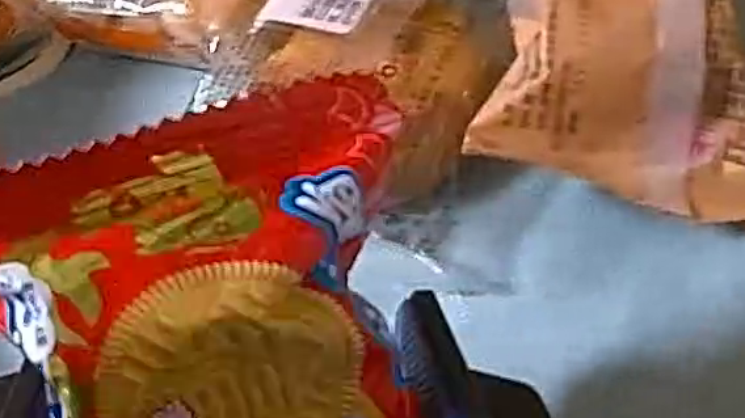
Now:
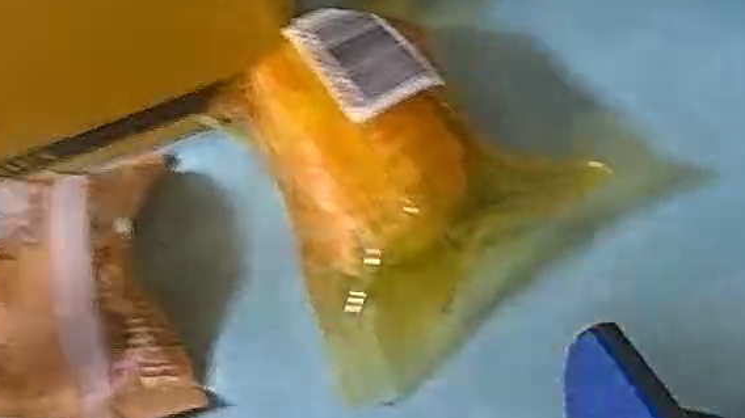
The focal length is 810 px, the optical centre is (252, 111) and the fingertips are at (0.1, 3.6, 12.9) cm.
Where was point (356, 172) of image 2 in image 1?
out of view
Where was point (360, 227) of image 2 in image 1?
out of view
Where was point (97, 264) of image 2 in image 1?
out of view
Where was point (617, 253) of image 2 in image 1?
out of view
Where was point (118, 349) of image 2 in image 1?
[711, 114]
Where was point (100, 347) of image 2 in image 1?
[693, 105]
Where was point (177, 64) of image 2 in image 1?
out of view
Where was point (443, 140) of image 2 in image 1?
out of view
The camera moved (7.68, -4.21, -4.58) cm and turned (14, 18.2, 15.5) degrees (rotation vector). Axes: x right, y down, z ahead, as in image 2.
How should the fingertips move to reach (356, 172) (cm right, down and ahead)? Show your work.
In image 1: out of view, so can't triangulate
Estimated depth ~ 18.7 cm
Right of the camera = (x - centre x) * depth / focal length = (356 - 252) * 18.7 / 810 = 2.4 cm
Down from the camera = (y - centre y) * depth / focal length = (172 - 111) * 18.7 / 810 = 1.4 cm
Offset = (right, down, depth) - fingertips = (2.4, 1.4, 18.7) - (0.1, 3.6, 12.9) = (2.3, -2.2, 5.8) cm
Is that point where the fingertips would close? no
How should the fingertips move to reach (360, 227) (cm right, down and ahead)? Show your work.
In image 1: out of view, so can't triangulate
Estimated depth ~ 18.5 cm
Right of the camera = (x - centre x) * depth / focal length = (360 - 252) * 18.5 / 810 = 2.5 cm
Down from the camera = (y - centre y) * depth / focal length = (227 - 111) * 18.5 / 810 = 2.6 cm
Offset = (right, down, depth) - fingertips = (2.5, 2.6, 18.5) - (0.1, 3.6, 12.9) = (2.4, -1.0, 5.6) cm
Is that point where the fingertips would close? no
